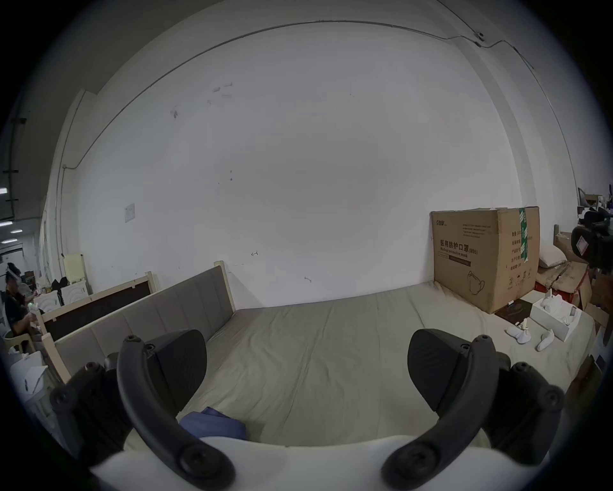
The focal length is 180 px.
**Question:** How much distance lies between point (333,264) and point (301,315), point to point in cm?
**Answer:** Roughly 39.2cm

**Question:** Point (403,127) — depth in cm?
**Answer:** Roughly 101.2cm

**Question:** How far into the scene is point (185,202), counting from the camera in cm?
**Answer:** Roughly 119.6cm

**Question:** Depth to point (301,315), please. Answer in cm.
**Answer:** Roughly 103.4cm

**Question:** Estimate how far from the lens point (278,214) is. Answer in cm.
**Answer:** Roughly 116.5cm

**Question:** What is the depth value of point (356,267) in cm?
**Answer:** Roughly 117.2cm

